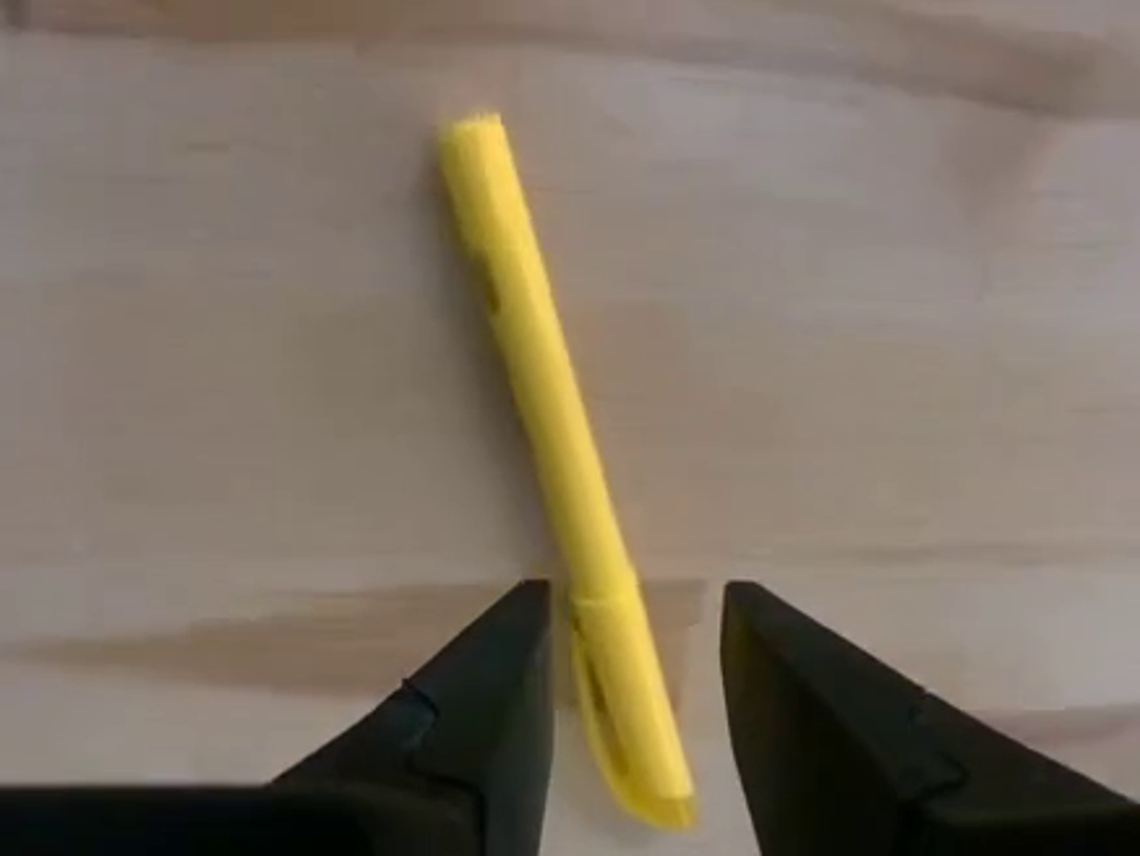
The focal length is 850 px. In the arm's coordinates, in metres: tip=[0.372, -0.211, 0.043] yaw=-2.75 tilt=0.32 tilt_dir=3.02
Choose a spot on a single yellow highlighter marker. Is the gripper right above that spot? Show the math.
Single yellow highlighter marker: at (556, 458)
Spot straight below the gripper: (567, 485)
Error right in the image ≈ -0.002 m
Error up in the image ≈ 0.005 m
Image right, in the arm's axes = (cos(yaw), sin(yaw)) = (cos(-2.75), sin(-2.75)) = (-0.924, -0.382)
Image up, in the arm's axes = (-sin(yaw), cos(yaw)) = (0.382, -0.924)
Move = error right · image right + error up · image up = -0.002 · (-0.924, -0.382) + 0.005 · (0.382, -0.924) = (0.004, -0.004) m
Target = tip + move = (0.372, -0.211) + (0.004, -0.004) = (0.376, -0.215) m
Distance to move = √(0.004² + (-0.004)²) = 0.006 m
Lined up (within 0.02 m)? 0.006 < 0.02, so yes
